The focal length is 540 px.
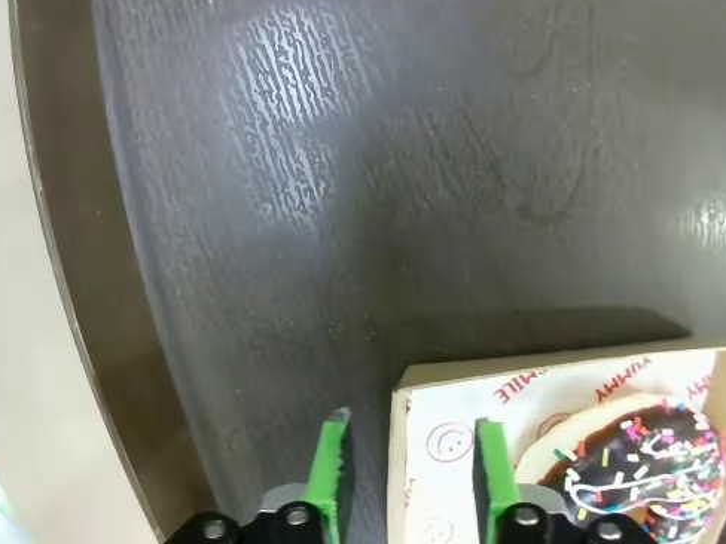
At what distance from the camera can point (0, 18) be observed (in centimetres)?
32.3

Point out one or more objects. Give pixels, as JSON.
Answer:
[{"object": "sprinkle donut", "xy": [643, 471]}, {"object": "box", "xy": [435, 501]}]

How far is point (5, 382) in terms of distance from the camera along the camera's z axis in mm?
393

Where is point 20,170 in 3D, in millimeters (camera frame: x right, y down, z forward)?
(-266, -83, 355)

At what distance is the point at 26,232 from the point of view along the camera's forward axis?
366mm

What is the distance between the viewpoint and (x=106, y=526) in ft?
1.421

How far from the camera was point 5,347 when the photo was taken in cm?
38.6

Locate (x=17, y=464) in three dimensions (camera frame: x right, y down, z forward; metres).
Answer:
(-0.329, 0.174, 0.412)

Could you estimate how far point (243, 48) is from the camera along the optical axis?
0.319m

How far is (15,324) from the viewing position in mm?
382

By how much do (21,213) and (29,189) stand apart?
2.0 cm

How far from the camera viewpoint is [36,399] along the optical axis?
398 millimetres
